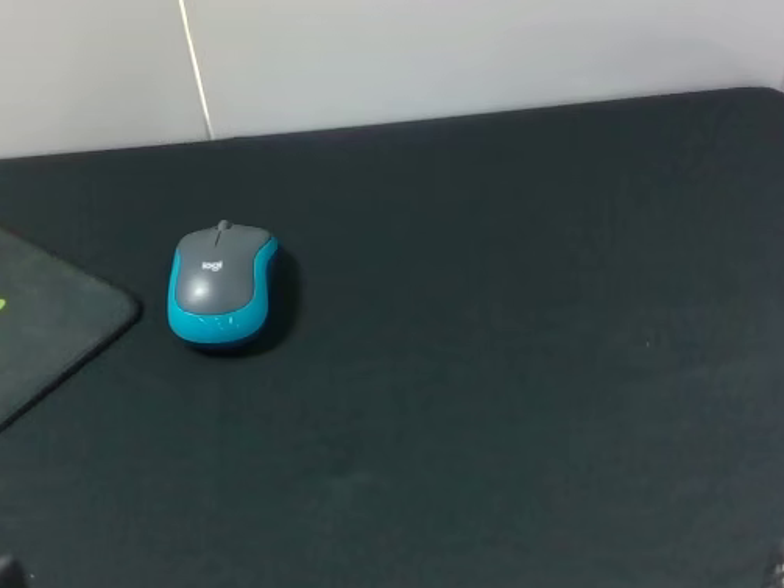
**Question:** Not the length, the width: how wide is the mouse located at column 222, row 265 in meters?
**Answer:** 0.055 m

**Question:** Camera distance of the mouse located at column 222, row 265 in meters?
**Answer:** 0.501 m

